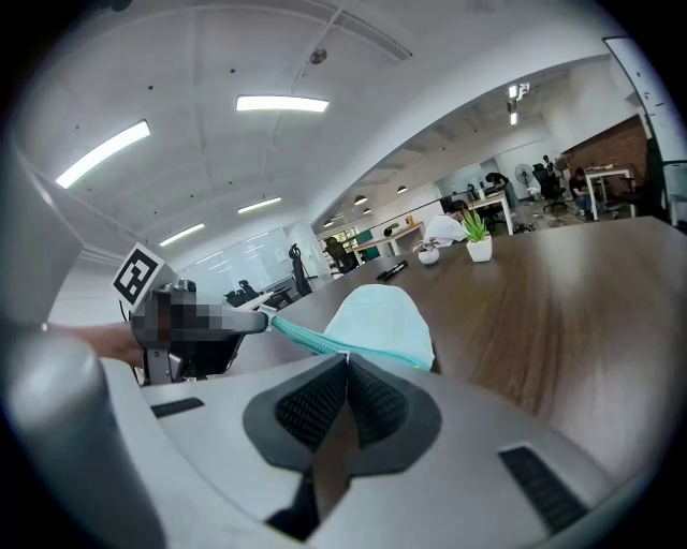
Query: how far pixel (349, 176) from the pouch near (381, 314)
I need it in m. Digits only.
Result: 3.91
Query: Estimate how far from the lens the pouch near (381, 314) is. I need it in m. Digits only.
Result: 0.21
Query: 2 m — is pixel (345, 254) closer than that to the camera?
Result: no
